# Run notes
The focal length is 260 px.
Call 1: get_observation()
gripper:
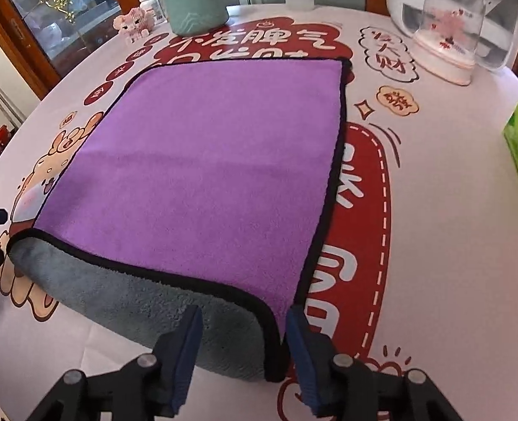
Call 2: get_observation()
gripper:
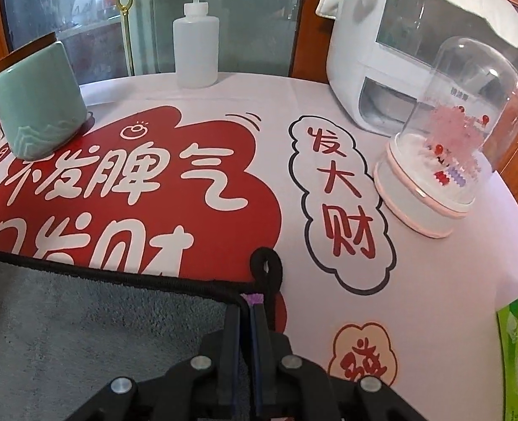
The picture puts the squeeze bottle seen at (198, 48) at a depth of 290 millimetres.
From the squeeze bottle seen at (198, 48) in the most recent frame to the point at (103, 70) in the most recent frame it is 259 millimetres.
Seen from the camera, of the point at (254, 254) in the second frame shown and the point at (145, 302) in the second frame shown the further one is the point at (254, 254) in the second frame shown.
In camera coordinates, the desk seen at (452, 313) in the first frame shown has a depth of 127 millimetres.
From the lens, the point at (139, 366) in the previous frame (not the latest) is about 62 millimetres away.
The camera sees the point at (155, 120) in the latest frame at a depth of 267 millimetres.
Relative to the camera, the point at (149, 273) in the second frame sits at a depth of 149 millimetres.
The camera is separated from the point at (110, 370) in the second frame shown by 98 millimetres.
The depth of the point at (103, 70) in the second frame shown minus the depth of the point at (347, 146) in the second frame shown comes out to 123 millimetres.
